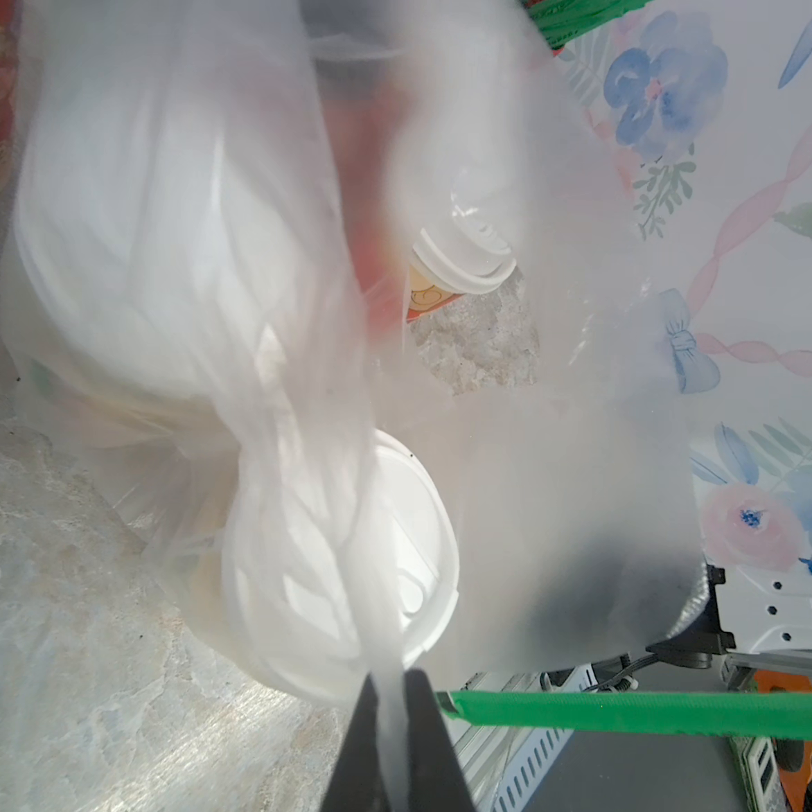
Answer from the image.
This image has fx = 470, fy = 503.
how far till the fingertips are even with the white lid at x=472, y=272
about 17.4 cm
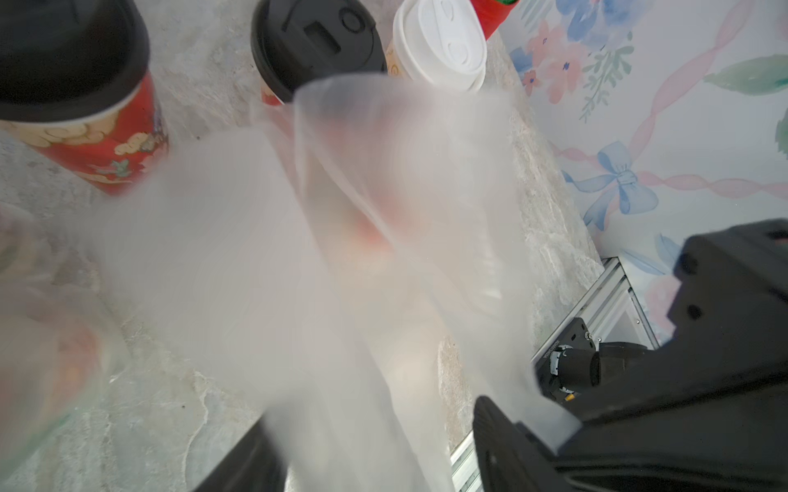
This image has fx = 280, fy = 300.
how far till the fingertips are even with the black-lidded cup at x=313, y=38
about 14.1 cm
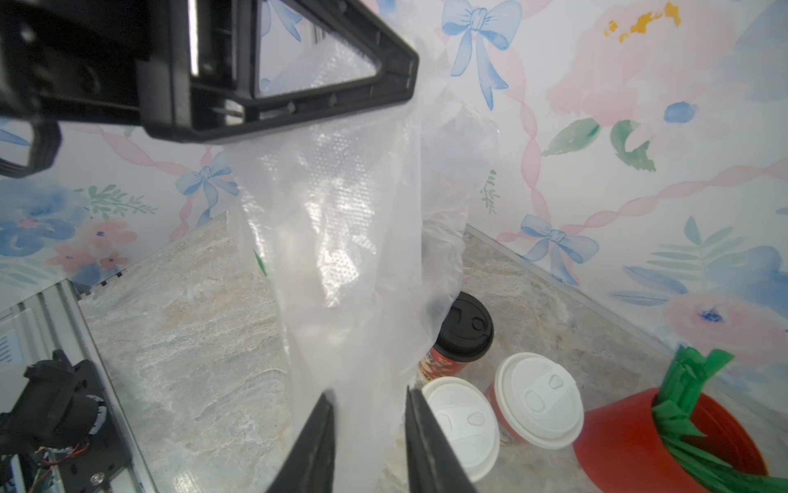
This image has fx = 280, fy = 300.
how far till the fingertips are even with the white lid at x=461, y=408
about 12.5 cm
